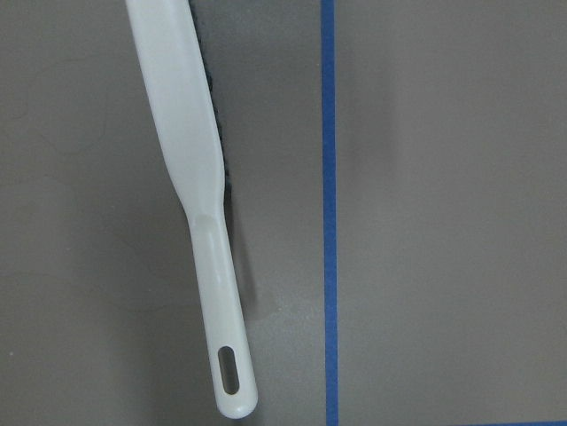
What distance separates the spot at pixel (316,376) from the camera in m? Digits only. 0.333
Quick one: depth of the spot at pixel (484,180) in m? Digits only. 0.321
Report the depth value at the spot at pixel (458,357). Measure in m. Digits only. 0.333
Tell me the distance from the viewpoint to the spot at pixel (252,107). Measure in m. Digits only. 0.314
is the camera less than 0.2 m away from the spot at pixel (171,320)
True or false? false
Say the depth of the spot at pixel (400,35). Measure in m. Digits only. 0.310
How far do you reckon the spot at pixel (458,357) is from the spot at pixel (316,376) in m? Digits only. 0.116
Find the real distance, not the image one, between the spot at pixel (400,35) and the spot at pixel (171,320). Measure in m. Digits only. 0.284
